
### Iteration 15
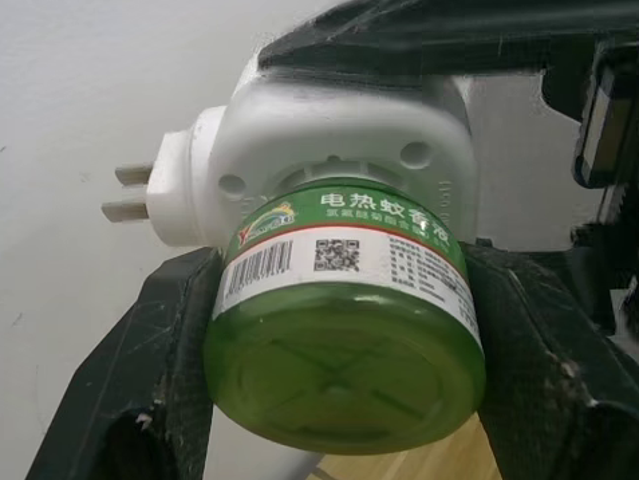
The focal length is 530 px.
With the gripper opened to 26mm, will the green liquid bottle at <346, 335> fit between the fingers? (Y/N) N

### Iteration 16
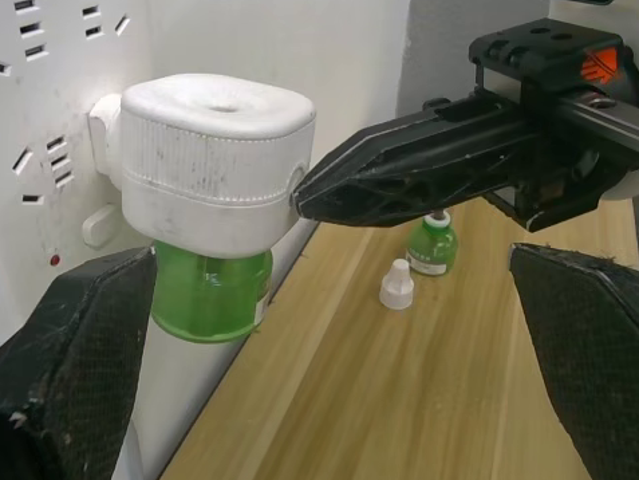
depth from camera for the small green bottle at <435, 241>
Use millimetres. 467
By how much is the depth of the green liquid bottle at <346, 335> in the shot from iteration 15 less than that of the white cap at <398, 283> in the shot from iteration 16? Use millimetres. 369
